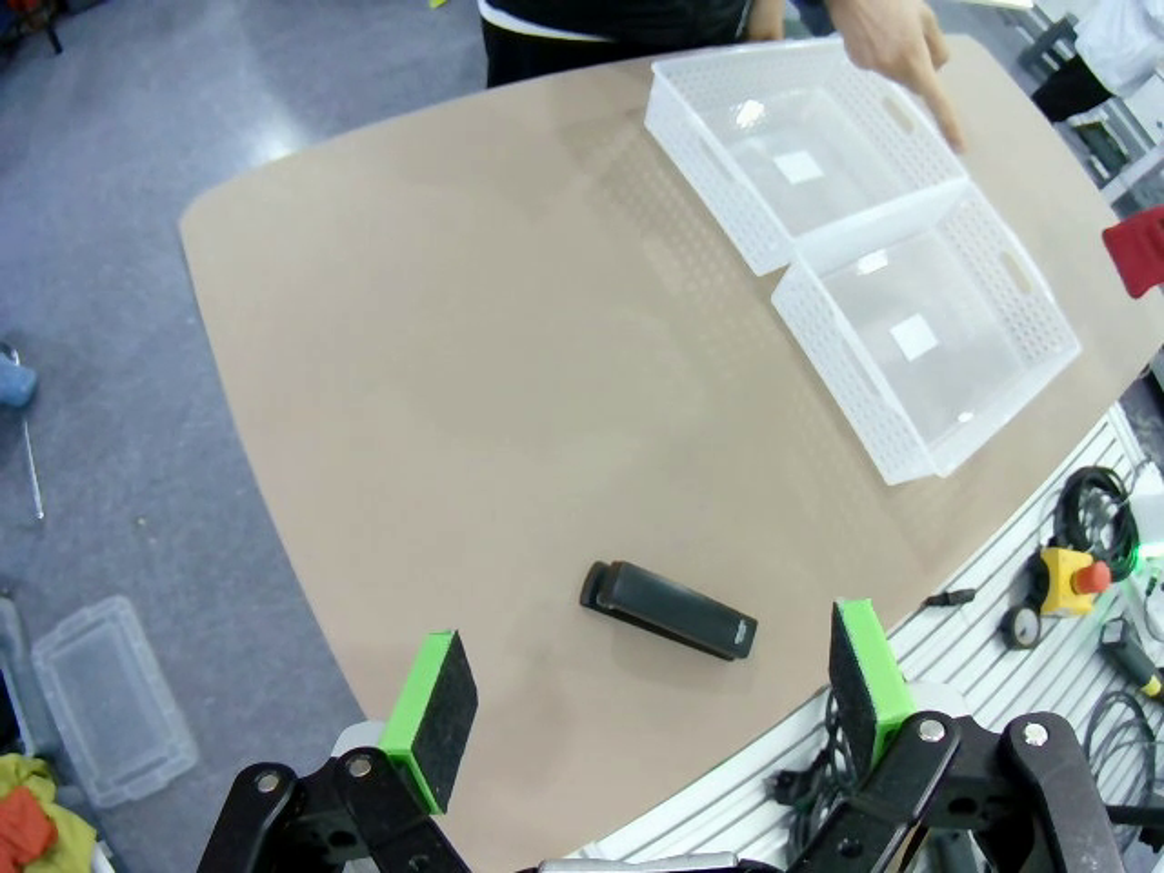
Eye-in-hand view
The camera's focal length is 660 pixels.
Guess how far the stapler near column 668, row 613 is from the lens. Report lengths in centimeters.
41.1cm
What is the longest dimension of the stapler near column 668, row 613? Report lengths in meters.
0.124m
